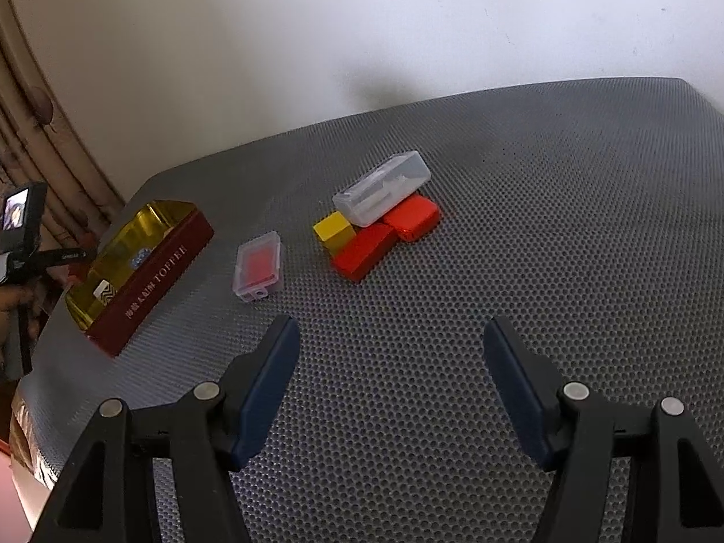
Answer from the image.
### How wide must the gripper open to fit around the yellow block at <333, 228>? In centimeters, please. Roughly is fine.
~3 cm.

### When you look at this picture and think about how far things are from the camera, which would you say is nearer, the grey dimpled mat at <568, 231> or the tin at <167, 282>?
The grey dimpled mat.

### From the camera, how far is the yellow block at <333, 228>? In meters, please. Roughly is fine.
~0.33 m.

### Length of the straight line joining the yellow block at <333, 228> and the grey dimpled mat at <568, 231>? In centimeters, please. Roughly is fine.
~22 cm.

